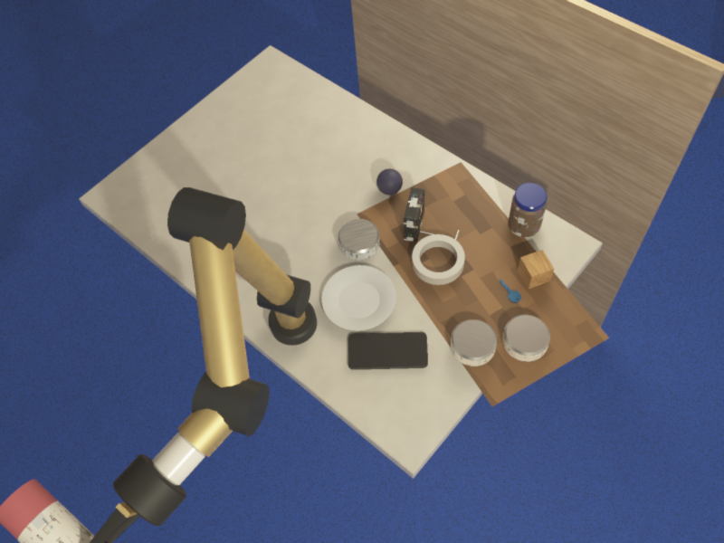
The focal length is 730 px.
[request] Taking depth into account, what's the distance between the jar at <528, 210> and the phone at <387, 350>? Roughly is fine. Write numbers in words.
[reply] Thirty-nine centimetres.
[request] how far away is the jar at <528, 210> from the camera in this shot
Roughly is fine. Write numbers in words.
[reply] One hundred forty-two centimetres.
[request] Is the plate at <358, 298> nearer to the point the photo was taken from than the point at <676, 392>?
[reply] Yes.
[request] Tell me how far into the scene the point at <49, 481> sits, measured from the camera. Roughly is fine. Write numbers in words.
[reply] Two hundred twenty-six centimetres.
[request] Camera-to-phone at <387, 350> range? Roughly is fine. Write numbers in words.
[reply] One hundred thirty-eight centimetres.
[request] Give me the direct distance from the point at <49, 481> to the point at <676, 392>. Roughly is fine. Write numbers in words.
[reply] One hundred ninety-eight centimetres.
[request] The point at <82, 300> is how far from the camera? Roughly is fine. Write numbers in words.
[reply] Two hundred fifty-nine centimetres.
